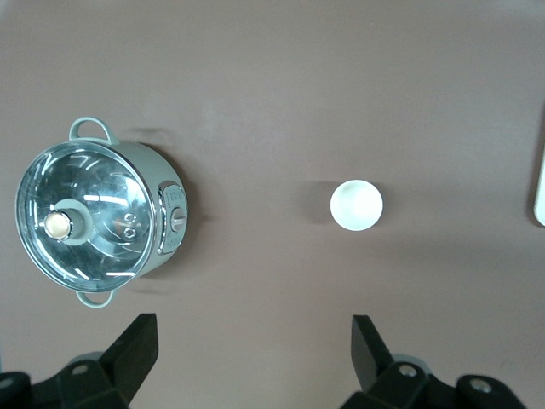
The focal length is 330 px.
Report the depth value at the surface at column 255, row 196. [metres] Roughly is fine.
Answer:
Its depth is about 0.60 m.
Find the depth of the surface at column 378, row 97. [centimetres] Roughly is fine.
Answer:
Around 55 cm.
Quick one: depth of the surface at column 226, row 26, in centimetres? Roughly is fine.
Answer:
It's about 57 cm away.
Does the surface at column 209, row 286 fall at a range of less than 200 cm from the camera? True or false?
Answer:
true
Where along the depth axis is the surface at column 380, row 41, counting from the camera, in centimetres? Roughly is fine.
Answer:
The depth is 54 cm.
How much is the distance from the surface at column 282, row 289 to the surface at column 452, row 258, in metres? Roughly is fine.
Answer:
Close to 0.31 m.
